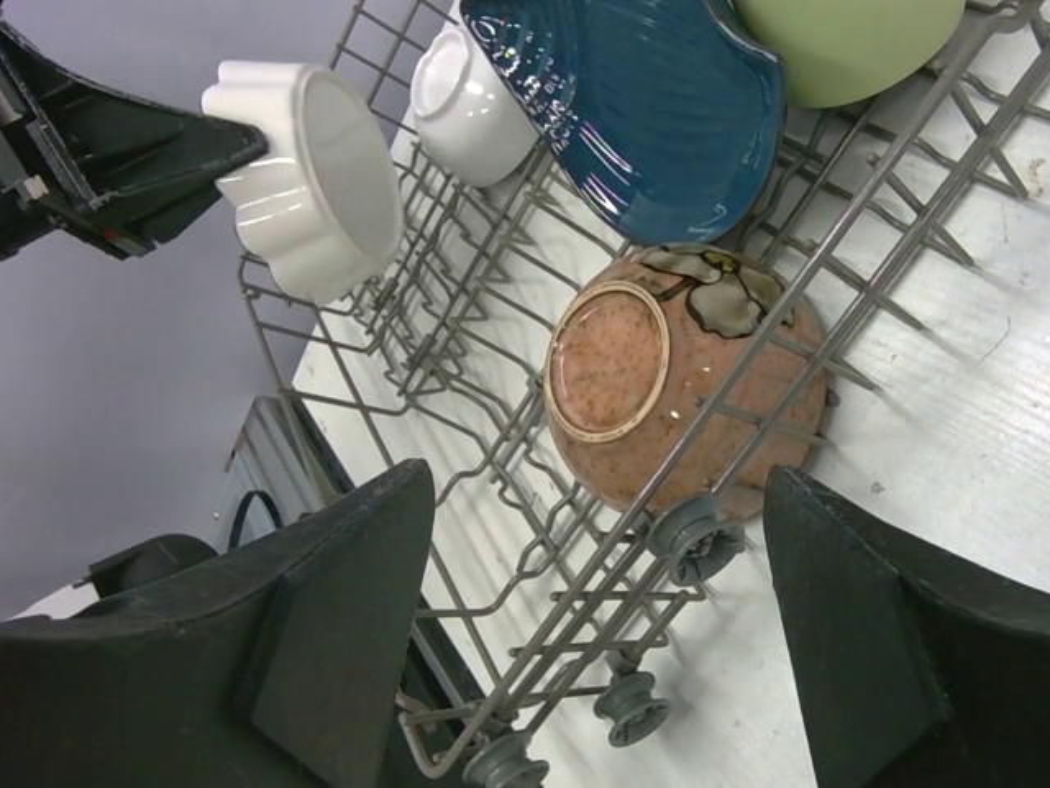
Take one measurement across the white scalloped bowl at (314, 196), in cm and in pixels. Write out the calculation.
Actual size ≈ 12.1 cm
Edge pixels: (260, 63), (352, 286)
Apparent size = √((352 − 260)² + (286 − 63)²) = 241 px
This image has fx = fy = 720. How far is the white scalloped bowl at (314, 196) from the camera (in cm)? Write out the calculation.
Distance = focal length × actual size ÷ apparent size = 720 × 12.1 ÷ 241 = 36.1 cm
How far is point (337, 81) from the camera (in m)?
0.385
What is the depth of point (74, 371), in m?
0.614
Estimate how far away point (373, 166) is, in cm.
40.5
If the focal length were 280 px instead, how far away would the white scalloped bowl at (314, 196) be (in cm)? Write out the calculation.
Distance = focal length × actual size ÷ apparent size = 280 × 12.1 ÷ 241 = 14.1 cm
